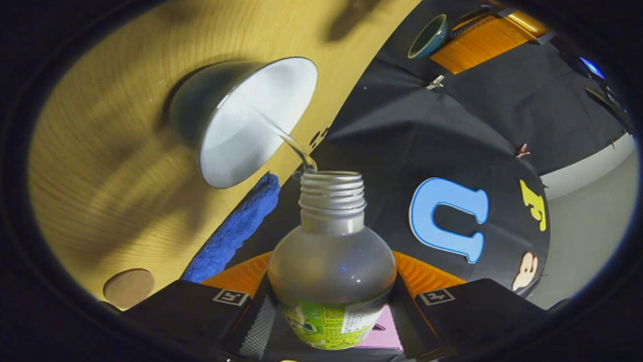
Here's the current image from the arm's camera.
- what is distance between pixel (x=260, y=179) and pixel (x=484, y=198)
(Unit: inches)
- Straight line: 26.6in.
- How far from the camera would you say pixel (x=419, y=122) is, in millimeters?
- Its depth is about 657mm.
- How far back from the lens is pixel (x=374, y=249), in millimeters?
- It's 95mm away.
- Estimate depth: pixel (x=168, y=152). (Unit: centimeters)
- Looks like 10.7cm.
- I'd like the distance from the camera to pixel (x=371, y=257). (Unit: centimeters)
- Close to 9.1cm.
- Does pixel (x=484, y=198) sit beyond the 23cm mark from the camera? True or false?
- True.
